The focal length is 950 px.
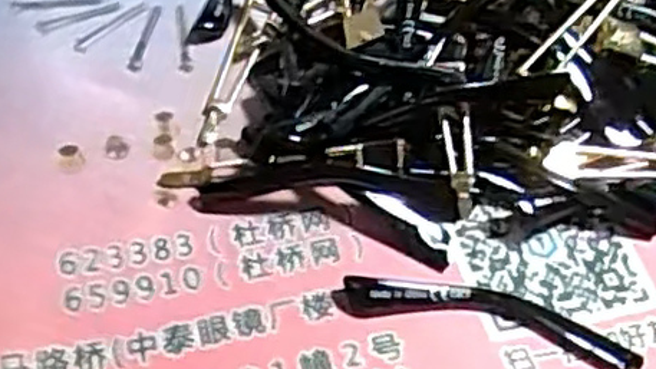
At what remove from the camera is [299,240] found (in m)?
0.25

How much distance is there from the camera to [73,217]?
0.802ft

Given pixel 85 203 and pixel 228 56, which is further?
pixel 228 56

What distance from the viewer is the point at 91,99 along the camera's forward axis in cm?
26.2

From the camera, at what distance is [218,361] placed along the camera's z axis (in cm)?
23.0

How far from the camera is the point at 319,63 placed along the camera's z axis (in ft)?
0.89

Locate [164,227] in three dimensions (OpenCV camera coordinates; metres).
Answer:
(-0.043, 0.011, 0.249)

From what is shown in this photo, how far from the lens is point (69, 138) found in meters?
0.25

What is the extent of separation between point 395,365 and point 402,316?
0.01 metres

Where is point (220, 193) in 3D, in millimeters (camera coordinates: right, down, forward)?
(-29, 2, 253)

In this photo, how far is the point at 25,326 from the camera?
8.97 inches

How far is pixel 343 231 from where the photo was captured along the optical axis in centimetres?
25.2

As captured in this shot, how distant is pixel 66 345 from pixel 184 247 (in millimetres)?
38

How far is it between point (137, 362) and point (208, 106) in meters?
0.08

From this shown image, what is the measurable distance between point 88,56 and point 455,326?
0.412 feet

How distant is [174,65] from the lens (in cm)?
27.4

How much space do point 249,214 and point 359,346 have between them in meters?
0.05

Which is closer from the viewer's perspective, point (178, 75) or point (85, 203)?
point (85, 203)

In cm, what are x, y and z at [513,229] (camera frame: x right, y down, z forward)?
(5.0, 1.2, 25.8)

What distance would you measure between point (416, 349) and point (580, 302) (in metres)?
0.05

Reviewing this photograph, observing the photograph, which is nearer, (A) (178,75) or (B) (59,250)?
(B) (59,250)
